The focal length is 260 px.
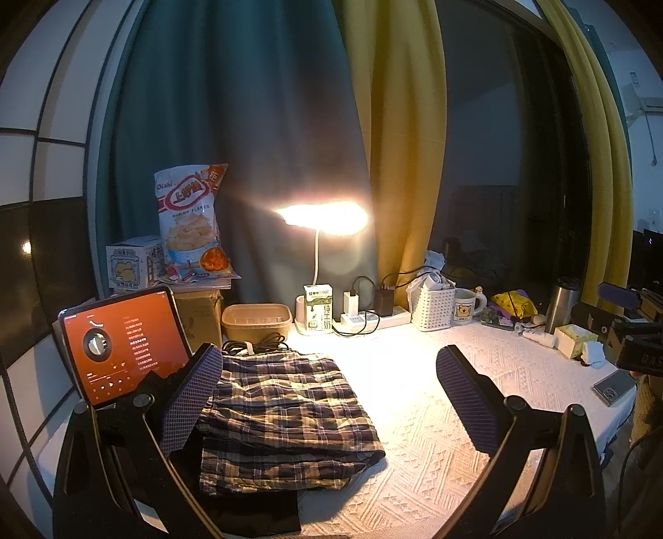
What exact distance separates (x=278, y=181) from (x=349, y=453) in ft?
1.752

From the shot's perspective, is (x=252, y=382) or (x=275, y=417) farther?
(x=252, y=382)

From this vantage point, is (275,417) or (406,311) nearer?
(275,417)

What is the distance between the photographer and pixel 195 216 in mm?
515

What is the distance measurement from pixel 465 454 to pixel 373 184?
1.949ft

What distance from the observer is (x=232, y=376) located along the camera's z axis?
0.365m

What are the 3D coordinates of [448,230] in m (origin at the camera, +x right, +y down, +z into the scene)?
(0.483, -0.179, 0.937)

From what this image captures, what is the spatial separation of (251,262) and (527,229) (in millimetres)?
1128

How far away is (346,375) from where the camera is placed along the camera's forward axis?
0.464 metres

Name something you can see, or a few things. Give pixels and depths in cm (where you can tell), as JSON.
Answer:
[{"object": "tan plastic tub", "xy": [256, 321], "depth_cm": 55.1}, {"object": "flat black garment", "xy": [257, 514]}, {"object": "green-and-white milk carton", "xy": [318, 307], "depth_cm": 60.5}, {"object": "white power strip", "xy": [373, 319], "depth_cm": 64.4}, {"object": "white bear mug", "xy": [464, 305], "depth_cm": 62.5}, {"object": "white perforated basket", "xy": [433, 307], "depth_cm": 60.6}]

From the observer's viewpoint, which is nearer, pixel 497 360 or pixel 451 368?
pixel 451 368

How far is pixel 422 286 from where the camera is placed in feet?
2.027

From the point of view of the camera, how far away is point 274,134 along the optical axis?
1.665 ft

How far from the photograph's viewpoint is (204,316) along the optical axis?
0.477 meters

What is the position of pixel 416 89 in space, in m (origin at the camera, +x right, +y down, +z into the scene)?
(0.209, -0.440, 0.461)

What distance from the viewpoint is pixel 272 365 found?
15.91 inches

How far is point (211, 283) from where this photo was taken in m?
0.527

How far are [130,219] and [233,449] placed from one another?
601 mm
